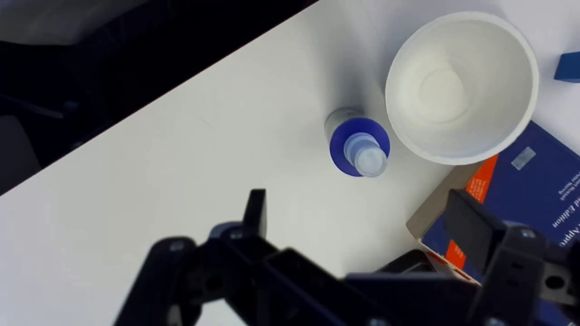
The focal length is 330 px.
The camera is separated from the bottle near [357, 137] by 26.5 cm.
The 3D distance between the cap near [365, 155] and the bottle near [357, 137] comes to 2.9 cm.
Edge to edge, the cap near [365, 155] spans 2.4 cm.
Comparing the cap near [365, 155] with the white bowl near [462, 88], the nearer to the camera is the cap.
